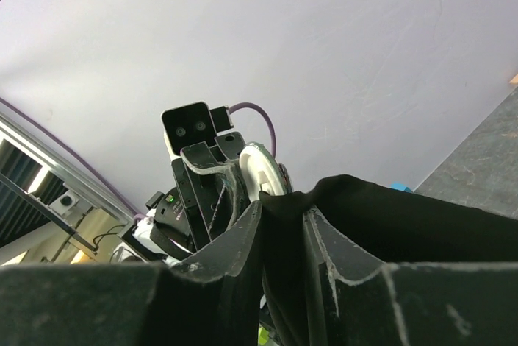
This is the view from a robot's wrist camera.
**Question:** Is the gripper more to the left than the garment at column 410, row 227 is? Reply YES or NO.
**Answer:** YES

